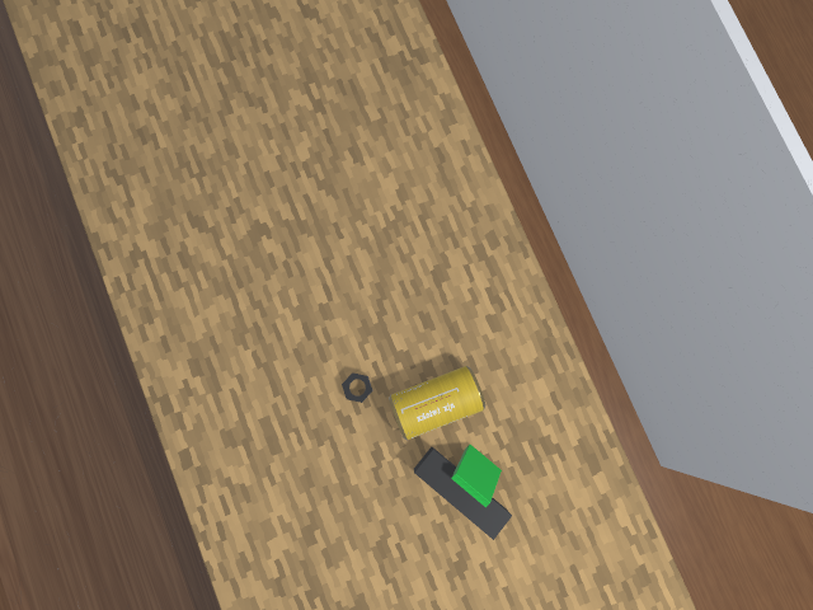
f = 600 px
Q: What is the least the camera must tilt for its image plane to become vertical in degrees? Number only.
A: 82
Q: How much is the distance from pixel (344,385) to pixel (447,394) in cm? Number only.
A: 15
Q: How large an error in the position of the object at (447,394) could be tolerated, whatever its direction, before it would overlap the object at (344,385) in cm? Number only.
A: 3
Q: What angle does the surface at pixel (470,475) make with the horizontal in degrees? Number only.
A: 56
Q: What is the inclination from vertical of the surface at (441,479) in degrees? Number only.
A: 90
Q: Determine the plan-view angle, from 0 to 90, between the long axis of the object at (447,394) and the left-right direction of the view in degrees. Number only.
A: 21
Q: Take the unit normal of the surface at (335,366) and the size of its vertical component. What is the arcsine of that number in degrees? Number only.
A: 90
